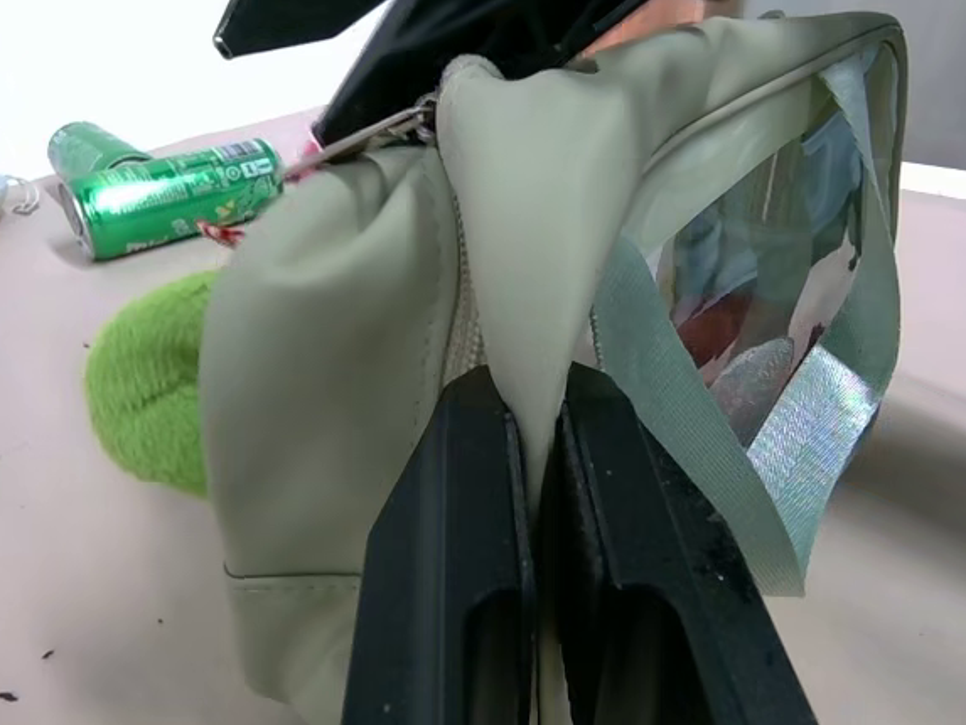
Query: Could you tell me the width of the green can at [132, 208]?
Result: About 5.3 cm
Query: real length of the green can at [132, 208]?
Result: About 14.0 cm
